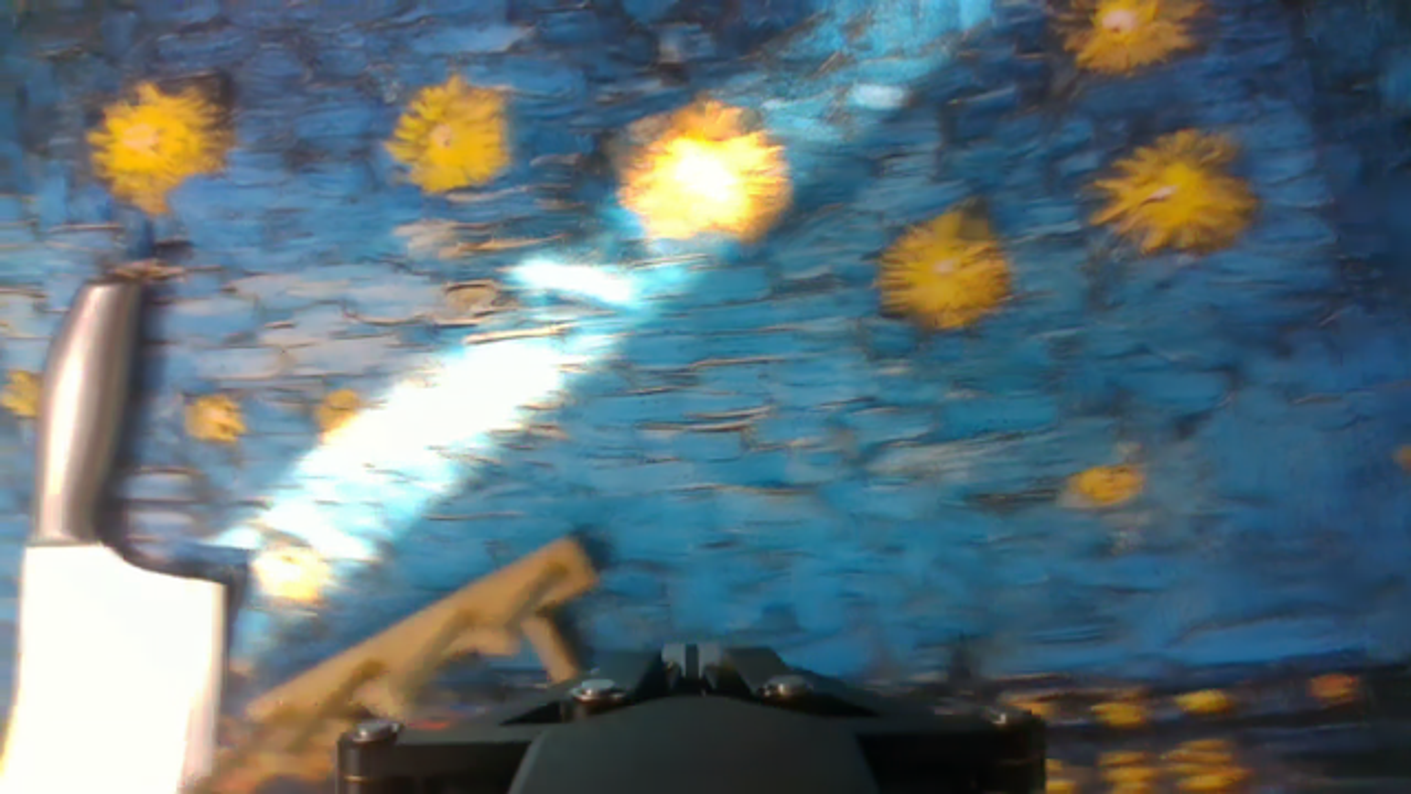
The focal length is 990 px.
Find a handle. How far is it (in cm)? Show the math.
Pixel: (95, 342)
Edges: (58, 541), (105, 279)
Span in pixels = sqrt((105 - 58)**2 + (541 - 279)**2) = 266 px
Real span ~ 11.1 cm
Distance = focal length * real span / span in pixels = 990 * 11.1 / 266 = 41.3 cm
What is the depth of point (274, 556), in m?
0.424
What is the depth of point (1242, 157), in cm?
39.8
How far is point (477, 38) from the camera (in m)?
0.404
